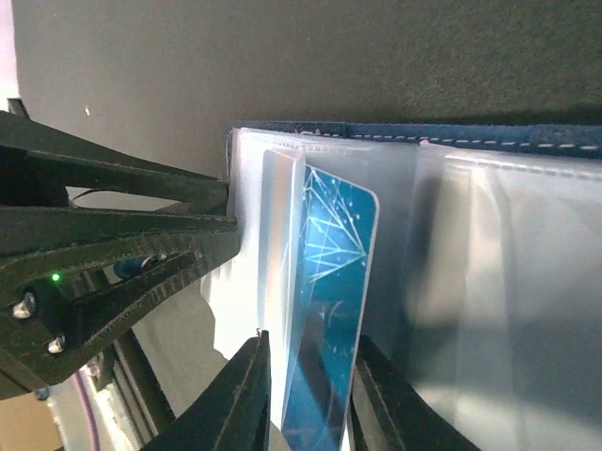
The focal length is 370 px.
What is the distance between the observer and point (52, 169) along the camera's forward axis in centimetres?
11.5

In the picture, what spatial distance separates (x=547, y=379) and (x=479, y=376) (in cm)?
1.3

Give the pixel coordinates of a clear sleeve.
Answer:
(277, 225)

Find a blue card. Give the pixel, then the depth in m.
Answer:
(338,272), 0.084 m

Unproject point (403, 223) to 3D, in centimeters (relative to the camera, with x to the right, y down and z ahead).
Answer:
(2.5, -0.1, 8.6)

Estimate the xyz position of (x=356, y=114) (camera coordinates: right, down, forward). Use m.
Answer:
(0.015, -0.030, 0.096)

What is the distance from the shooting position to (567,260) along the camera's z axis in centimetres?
6.4

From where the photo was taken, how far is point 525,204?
2.64 inches

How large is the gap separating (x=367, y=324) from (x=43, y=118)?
0.415m

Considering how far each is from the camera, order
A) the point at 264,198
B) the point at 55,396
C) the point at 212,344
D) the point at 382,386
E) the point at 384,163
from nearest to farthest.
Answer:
1. the point at 382,386
2. the point at 384,163
3. the point at 264,198
4. the point at 212,344
5. the point at 55,396

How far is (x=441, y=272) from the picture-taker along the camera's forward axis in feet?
0.265

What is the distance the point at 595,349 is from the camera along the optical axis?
6.3 centimetres

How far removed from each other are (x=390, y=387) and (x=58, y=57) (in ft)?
1.155

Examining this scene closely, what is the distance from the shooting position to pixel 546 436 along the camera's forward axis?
0.233 ft

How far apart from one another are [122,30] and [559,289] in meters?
0.224

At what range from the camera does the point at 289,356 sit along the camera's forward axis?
0.099 meters

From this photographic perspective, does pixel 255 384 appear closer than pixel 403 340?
Yes

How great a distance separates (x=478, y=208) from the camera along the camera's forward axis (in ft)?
0.239

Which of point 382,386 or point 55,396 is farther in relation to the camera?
point 55,396
